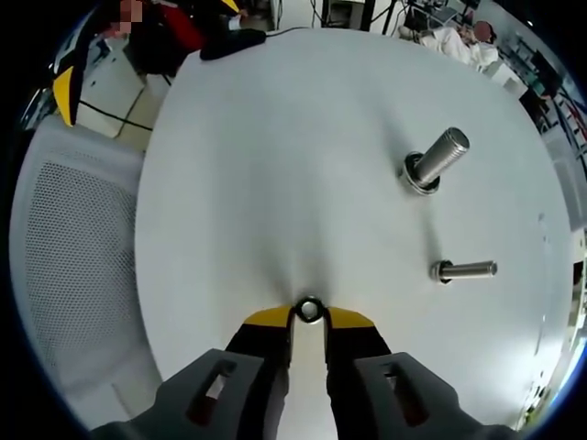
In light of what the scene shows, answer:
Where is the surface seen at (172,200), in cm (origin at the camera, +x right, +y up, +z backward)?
(-11.3, 2.1, -14.4)

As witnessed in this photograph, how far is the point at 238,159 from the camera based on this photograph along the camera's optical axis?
152 mm

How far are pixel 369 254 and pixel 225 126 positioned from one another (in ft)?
0.563

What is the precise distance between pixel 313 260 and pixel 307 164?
7.5cm

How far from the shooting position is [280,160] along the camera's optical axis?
15.0 cm

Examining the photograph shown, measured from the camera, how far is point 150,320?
11.9cm

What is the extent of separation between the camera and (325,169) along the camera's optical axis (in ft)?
0.486

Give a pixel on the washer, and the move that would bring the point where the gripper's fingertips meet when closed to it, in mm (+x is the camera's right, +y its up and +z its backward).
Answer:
(311, 311), offset (3, 3, 4)

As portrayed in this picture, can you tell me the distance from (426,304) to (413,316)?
15 mm

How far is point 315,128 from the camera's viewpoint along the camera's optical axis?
15.8 cm

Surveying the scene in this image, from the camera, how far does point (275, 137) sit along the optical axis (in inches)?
6.14

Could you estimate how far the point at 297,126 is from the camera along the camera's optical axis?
15.9 cm

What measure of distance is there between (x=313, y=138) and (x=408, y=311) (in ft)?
0.526

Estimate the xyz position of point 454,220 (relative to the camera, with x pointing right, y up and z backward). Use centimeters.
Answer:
(14.0, 0.3, -13.7)

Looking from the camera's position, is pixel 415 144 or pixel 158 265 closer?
pixel 158 265

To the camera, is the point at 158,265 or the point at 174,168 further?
the point at 174,168

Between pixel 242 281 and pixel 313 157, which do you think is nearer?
pixel 242 281

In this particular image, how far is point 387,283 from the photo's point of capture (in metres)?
0.127
